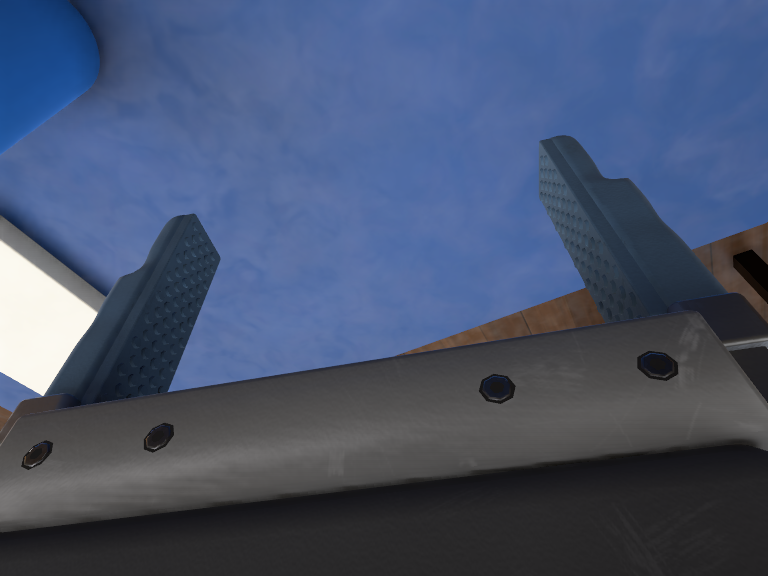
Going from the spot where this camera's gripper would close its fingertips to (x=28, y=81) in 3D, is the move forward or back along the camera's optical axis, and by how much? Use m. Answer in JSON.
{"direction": "forward", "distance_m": 0.086}

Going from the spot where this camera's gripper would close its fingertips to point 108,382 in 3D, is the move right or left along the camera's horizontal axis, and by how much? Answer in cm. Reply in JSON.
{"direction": "left", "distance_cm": 5.5}

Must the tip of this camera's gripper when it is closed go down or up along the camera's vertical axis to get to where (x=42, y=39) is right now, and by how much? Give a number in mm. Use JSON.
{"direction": "up", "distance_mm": 108}

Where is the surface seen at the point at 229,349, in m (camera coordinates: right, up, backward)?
(-0.168, -0.067, -0.501)

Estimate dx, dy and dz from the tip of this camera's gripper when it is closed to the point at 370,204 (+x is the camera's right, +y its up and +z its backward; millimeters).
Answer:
(-5, 42, -233)

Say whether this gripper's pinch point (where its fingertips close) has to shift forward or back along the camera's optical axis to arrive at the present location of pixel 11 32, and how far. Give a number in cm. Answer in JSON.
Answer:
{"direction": "forward", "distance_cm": 8.2}

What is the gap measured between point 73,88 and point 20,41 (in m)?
0.044

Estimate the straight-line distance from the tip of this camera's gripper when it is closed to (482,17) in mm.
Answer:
215

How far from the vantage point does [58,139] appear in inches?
13.49

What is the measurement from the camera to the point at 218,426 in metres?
0.068

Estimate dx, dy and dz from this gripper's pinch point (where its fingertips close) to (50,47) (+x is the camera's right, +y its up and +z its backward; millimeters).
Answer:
(-179, 105, -103)

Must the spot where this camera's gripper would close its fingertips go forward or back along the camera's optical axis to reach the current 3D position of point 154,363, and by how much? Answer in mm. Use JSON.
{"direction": "back", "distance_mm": 34}

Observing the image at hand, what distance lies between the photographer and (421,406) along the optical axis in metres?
0.063

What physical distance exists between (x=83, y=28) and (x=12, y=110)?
9.2 centimetres

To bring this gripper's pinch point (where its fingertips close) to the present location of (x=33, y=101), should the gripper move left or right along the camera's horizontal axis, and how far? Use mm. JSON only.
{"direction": "left", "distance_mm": 179}

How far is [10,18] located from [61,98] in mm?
43

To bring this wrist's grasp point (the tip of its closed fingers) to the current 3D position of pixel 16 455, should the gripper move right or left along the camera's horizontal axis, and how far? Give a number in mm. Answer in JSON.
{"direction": "left", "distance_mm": 52}

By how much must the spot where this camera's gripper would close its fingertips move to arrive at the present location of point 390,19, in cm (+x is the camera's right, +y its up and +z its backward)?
(1.0, 14.4, -14.3)

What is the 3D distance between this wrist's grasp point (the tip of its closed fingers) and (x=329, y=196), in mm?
235

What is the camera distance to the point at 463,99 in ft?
1.079
